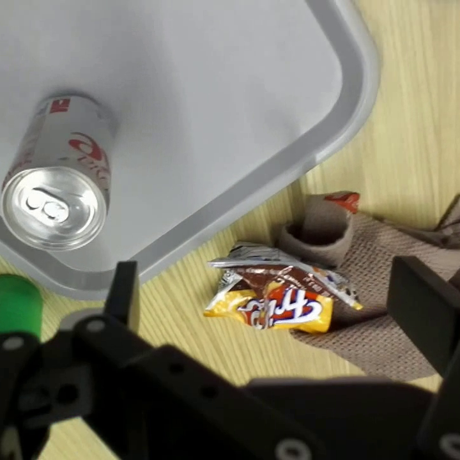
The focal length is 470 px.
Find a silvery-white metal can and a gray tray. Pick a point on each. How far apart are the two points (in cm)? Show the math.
Silvery-white metal can: pixel (57, 179), depth ≈ 23.6 cm
Gray tray: pixel (233, 80), depth ≈ 32.1 cm
Gap in the image plane ≈ 12.5 cm
Depth gap = 32.1 − 23.6 = 8.5 cm
Distance = √(gap in the image plane² + depth gap²) = √(12.5² + 8.5²) = 15.1 cm
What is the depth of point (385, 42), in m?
0.318
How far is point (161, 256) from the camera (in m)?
0.386
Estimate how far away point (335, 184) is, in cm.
37.9
